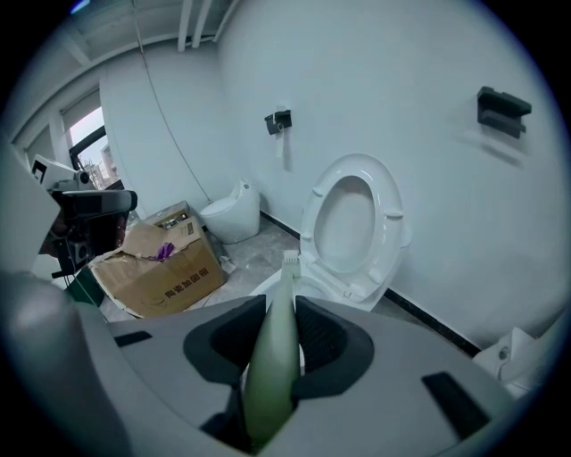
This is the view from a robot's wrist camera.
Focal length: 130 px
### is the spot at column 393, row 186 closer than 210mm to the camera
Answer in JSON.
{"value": false}

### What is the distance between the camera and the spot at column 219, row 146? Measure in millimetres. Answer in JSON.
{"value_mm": 1511}

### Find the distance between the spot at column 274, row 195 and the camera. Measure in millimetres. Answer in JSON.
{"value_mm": 1416}

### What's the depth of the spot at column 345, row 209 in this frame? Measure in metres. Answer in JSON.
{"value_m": 0.442}

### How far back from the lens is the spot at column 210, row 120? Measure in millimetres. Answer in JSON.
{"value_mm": 1299}

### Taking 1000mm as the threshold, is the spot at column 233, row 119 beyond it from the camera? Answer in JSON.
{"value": true}

